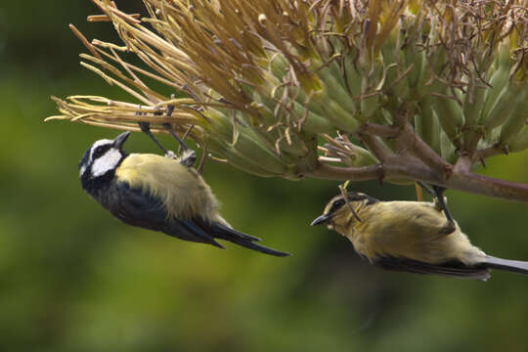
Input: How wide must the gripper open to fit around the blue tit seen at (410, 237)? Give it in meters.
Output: Probably around 0.036 m.
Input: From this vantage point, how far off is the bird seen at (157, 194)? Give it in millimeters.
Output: It's about 617 mm away.
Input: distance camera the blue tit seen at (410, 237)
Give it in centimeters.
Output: Depth: 65.3 cm.
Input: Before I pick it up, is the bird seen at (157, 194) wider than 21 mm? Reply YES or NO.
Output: YES
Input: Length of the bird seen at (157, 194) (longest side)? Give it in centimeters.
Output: Approximately 10.7 cm.
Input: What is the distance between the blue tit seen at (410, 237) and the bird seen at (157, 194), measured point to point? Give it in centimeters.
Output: Somewhere around 13.0 cm.
